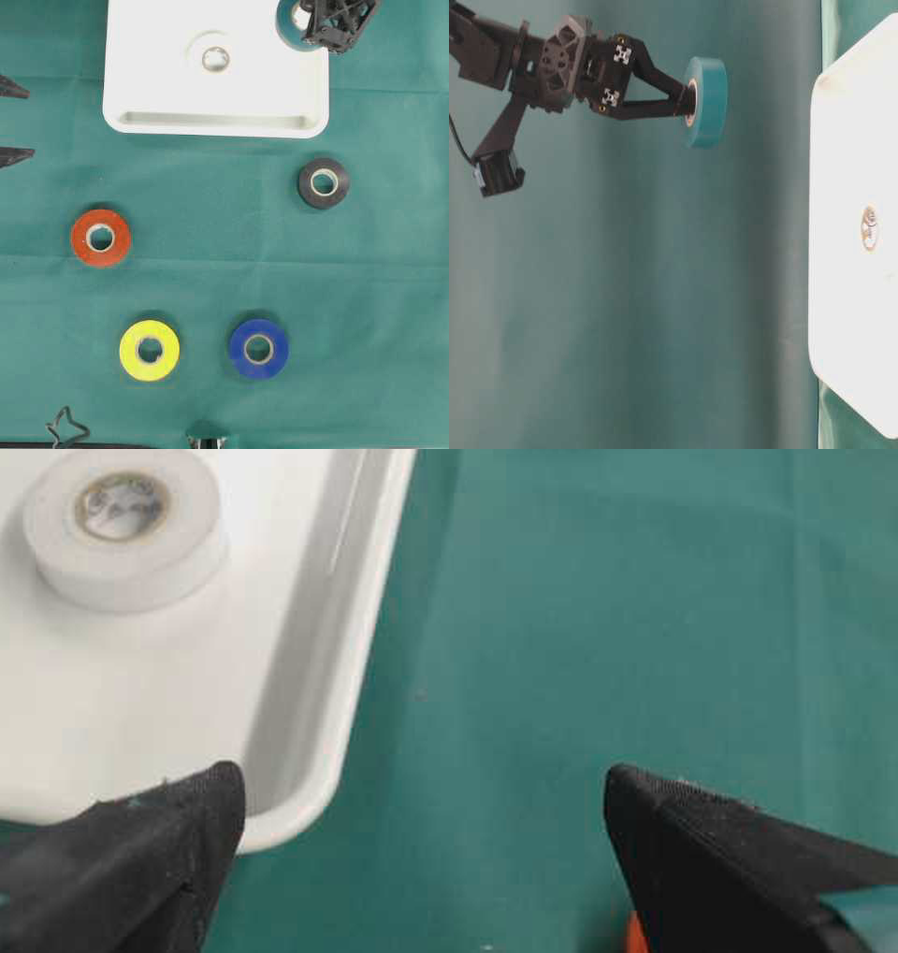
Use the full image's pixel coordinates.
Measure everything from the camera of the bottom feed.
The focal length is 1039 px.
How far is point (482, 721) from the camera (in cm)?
38.3
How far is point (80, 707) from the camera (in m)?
0.381
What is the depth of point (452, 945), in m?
0.338
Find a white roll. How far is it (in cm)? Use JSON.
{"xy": [123, 523], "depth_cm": 41.2}
